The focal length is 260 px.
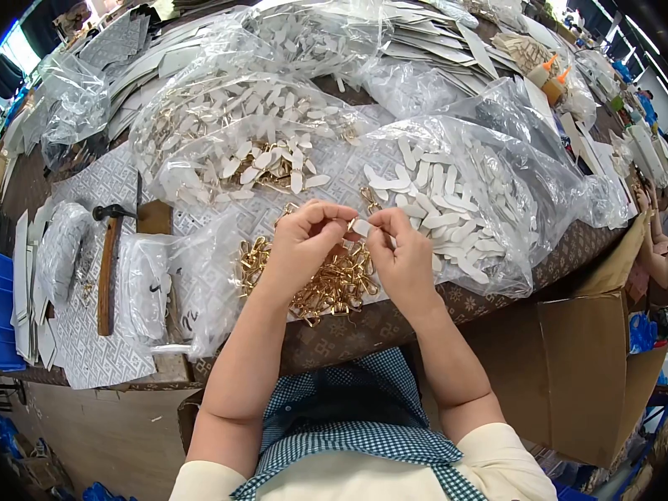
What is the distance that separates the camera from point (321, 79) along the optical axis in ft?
1.534

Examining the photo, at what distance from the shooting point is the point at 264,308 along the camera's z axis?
26.8 cm

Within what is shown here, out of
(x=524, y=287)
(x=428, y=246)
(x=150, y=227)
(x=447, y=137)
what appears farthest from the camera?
(x=447, y=137)

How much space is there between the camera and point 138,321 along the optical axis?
0.899 ft

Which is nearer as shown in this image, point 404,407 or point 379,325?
point 379,325

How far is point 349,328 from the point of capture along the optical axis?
1.120 ft

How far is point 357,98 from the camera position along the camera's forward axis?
446mm

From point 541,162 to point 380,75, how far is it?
34.4cm

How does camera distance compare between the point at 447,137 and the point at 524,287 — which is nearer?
the point at 524,287

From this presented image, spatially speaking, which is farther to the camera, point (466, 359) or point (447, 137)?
point (447, 137)

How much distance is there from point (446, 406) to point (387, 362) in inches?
7.58

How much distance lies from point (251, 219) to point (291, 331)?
0.579 ft

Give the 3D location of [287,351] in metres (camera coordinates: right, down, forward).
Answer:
(-0.064, 0.141, 0.332)

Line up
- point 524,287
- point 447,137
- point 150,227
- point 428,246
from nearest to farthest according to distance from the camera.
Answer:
point 428,246 < point 524,287 < point 150,227 < point 447,137

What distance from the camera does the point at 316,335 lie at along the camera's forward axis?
1.106 ft

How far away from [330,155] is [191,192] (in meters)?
0.238

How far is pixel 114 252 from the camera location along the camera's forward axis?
13.11 inches

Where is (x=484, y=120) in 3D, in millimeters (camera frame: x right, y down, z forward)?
(299, -258, 395)

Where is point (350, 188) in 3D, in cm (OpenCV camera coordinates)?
(2.6, -9.8, 39.3)

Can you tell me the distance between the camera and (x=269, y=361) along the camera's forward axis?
0.281 m

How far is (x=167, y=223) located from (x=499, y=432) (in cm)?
56.0

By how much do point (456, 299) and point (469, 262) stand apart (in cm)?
6.1

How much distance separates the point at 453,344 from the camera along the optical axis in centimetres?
28.2
